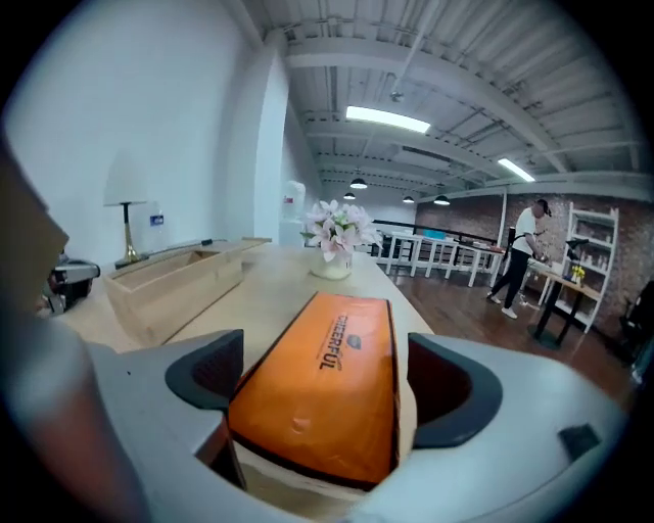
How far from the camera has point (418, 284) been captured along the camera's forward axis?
7.746 ft

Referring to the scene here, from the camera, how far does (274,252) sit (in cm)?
61.9

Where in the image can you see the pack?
(332,338)

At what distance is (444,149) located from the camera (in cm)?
233.4

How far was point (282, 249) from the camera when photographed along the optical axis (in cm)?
68.7

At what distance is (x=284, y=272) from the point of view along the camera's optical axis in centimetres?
41.5

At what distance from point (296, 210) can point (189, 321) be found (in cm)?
168.2

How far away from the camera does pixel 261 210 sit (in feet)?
3.760

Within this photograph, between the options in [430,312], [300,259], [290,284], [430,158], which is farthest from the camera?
[430,158]

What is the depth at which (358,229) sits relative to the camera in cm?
33.8

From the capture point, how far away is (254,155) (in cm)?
92.1

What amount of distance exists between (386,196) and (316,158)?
245.4 centimetres

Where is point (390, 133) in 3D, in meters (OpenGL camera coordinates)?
(1.254, 2.443, -2.375)

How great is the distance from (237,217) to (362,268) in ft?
3.336

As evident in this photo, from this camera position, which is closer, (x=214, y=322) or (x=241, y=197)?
(x=214, y=322)

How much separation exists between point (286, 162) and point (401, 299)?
2.608 m

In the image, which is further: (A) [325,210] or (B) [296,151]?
(B) [296,151]

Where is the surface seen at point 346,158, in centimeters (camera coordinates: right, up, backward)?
(60.0, 291.1, -400.2)
